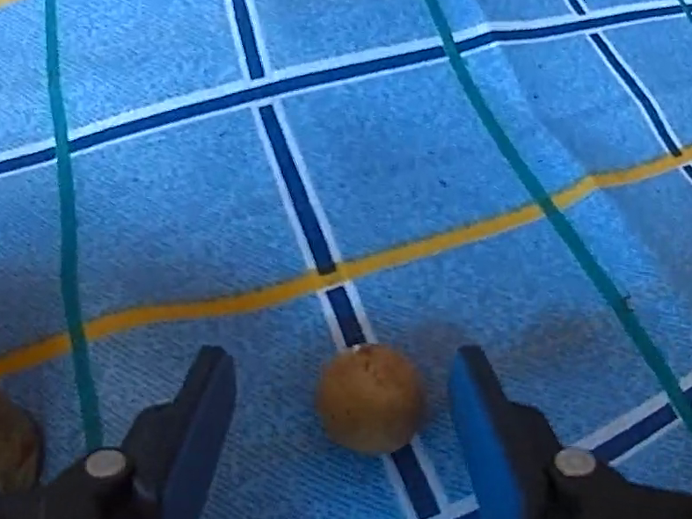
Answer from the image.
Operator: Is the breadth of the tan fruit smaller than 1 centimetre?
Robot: no
